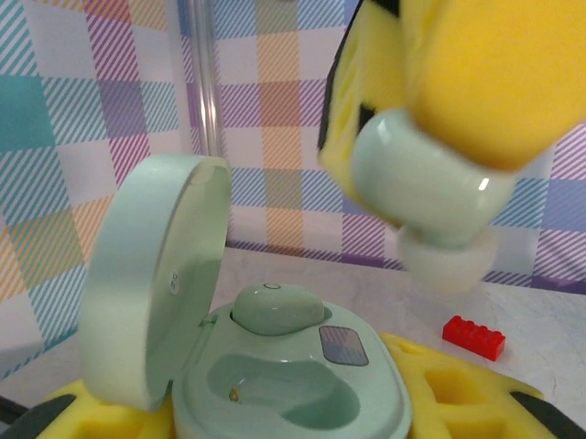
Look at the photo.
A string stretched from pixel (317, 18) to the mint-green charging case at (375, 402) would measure 72.0 centimeters.
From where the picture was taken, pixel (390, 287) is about 59.6 centimeters away.
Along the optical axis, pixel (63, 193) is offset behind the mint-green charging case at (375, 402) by 44.7 centimeters.
